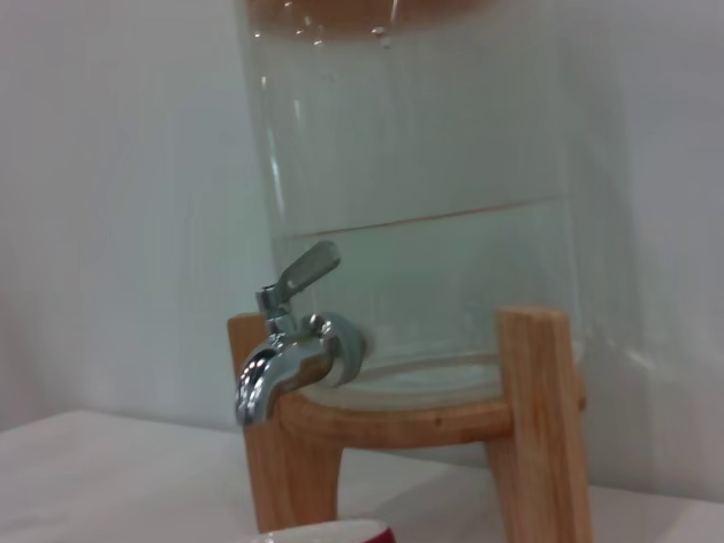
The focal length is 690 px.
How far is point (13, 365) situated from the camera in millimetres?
949

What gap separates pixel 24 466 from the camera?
25.74 inches

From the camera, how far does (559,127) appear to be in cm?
42.1

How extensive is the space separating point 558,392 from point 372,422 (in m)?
0.08

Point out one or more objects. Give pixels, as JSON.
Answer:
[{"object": "glass jar", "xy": [428, 204]}]

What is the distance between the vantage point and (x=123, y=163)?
27.93 inches

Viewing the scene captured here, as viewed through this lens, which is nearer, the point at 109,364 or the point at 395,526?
the point at 395,526

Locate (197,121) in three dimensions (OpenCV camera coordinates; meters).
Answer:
(-0.147, -0.134, 0.628)

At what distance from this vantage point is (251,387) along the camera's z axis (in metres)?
0.28

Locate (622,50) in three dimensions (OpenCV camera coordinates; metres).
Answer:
(0.144, -0.123, 0.391)

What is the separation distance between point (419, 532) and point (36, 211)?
2.093 ft

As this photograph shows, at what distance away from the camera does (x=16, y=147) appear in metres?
0.84

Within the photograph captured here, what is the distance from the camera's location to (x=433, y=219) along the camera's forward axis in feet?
0.97

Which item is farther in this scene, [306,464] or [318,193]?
[306,464]

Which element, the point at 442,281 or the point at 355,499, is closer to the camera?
the point at 442,281

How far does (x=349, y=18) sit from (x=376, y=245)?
9.4cm

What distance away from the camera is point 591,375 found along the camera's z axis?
43.6cm

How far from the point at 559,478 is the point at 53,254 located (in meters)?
0.72
